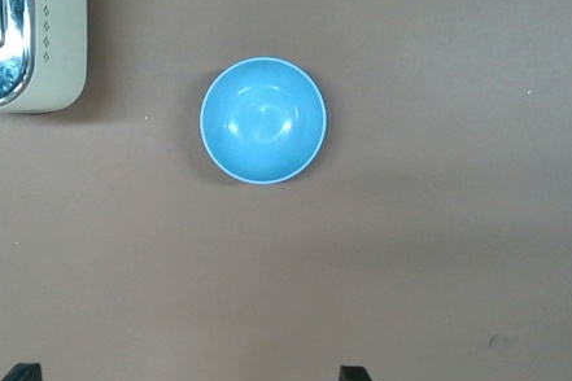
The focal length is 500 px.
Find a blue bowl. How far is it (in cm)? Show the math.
Location: (262, 113)
Endpoints: (200, 120), (326, 120)
Apparent size = 326 - 200 = 126 px
Physical size ≈ 14.0 cm
Distance from the camera = focal length · physical size / apparent size = 500 · 14.0 / 126 = 55.6 cm
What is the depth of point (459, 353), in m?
0.633
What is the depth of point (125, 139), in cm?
60.5
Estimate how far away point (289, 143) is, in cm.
56.9
